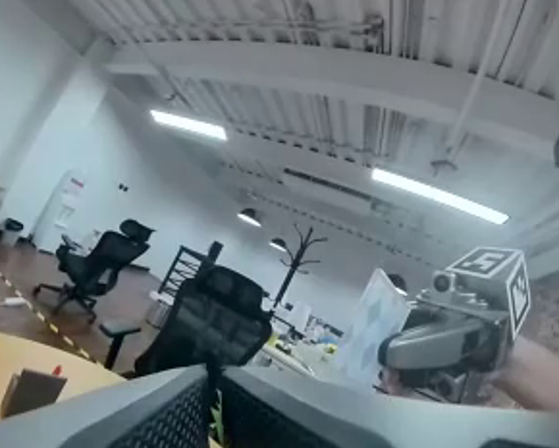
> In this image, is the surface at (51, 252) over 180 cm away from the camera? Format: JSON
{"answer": true}
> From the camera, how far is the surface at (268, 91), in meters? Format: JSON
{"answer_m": 3.188}
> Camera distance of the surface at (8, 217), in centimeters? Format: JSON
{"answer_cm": 264.0}
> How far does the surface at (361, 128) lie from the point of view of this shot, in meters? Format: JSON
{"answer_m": 3.176}
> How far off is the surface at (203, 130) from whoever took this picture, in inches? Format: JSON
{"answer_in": 125.3}
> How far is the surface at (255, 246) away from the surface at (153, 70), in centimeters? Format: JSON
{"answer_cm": 326.5}
